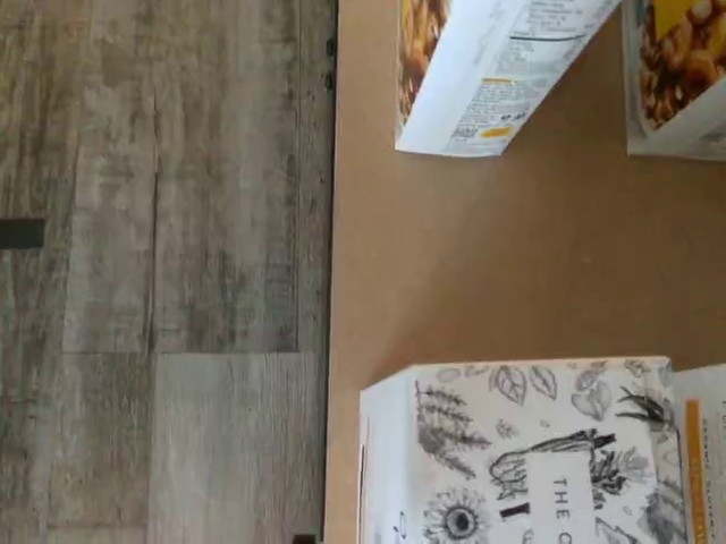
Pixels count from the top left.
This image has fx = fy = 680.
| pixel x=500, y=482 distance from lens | 0.156 metres |
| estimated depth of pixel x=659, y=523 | 0.155 metres |
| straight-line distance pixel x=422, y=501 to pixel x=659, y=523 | 0.053 metres |
